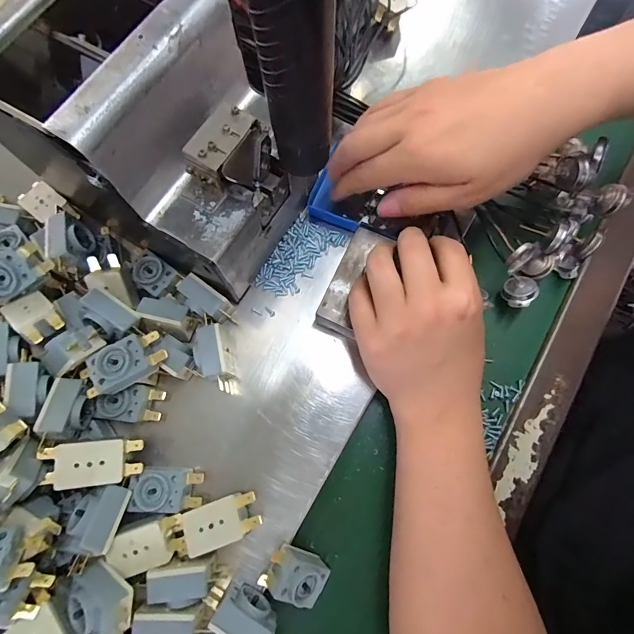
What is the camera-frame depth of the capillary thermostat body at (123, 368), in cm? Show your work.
Opposite edges: (80, 376), (159, 338)
True size parallel to the image plane: about 5.8 cm
Size in pixels = sqrt((159 - 80)^2 + (376 - 338)^2) = 88 px
Focal length: about 380 px
Distance = focal length * true size / size in pixels = 380 * 5.8 / 88 = 25.0 cm
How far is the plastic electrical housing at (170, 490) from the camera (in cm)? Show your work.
Opposite edges: (130, 479), (202, 482)
True size parallel to the image plane: about 4.8 cm
Size in pixels = sqrt((202 - 130)^2 + (482 - 479)^2) = 72 px
Distance = focal length * true size / size in pixels = 380 * 4.8 / 72 = 25.3 cm
